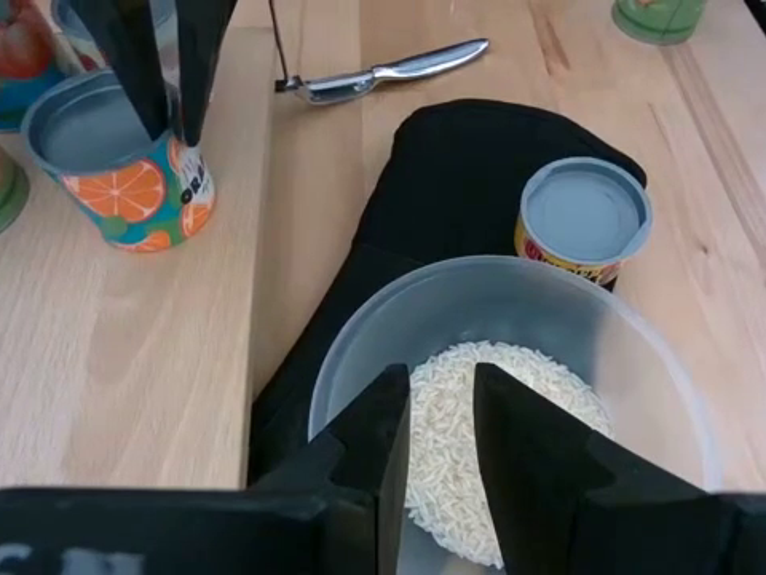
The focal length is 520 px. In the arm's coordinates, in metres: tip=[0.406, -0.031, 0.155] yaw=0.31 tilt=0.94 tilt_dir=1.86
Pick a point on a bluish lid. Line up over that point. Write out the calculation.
Bluish lid: pixel (83, 130)
Going straight down, the gripper lands at: (406, 521)
Error right in the picture ~ -0.144 m
Error up in the picture ~ 0.140 m
Picture right, in the arm's axes = (cos(yaw), sin(yaw)) = (cos(0.31), sin(0.31)) = (0.952, 0.305)
Picture up, in the arm's axes = (-sin(yaw), cos(yaw)) = (-0.305, 0.952)
Move = error right * picture right + error up * picture up = -0.144 * (0.952, 0.305) + 0.140 * (-0.305, 0.952) = (-0.180, 0.089) m
Target = tip + move = (0.406, -0.031) + (-0.180, 0.089) = (0.226, 0.058) m
Length of the move = sqrt((-0.180)**2 + 0.089**2) = 0.201 m
Lined up before the move (within 0.02 m)? 0.201 >= 0.02, so no
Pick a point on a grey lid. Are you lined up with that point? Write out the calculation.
Grey lid: pixel (586, 210)
Going straight down, the gripper lands at: (406, 521)
Error right in the picture ~ 0.094 m
Error up in the picture ~ 0.141 m
Picture right, in the arm's axes = (cos(yaw), sin(yaw)) = (cos(0.31), sin(0.31)) = (0.952, 0.305)
Picture up, in the arm's axes = (-sin(yaw), cos(yaw)) = (-0.305, 0.952)
Move = error right * picture right + error up * picture up = 0.094 * (0.952, 0.305) + 0.141 * (-0.305, 0.952) = (0.046, 0.163) m
Target = tip + move = (0.406, -0.031) + (0.046, 0.163) = (0.452, 0.132) m
Length of the move = sqrt(0.046**2 + 0.163**2) = 0.169 m
Lined up (within 0.02 m)? 0.169 >= 0.02, so no
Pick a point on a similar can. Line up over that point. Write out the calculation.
Similar can: pixel (136, 178)
Going straight down, the gripper lands at: (406, 521)
Error right in the picture ~ -0.117 m
Error up in the picture ~ 0.116 m
Picture right, in the arm's axes = (cos(yaw), sin(yaw)) = (cos(0.31), sin(0.31)) = (0.952, 0.305)
Picture up, in the arm's axes = (-sin(yaw), cos(yaw)) = (-0.305, 0.952)
Move = error right * picture right + error up * picture up = -0.117 * (0.952, 0.305) + 0.116 * (-0.305, 0.952) = (-0.147, 0.075) m
Target = tip + move = (0.406, -0.031) + (-0.147, 0.075) = (0.259, 0.044) m
Length of the move = sqrt((-0.147)**2 + 0.075**2) = 0.165 m
Lined up before the move (within 0.02 m)? 0.165 >= 0.02, so no
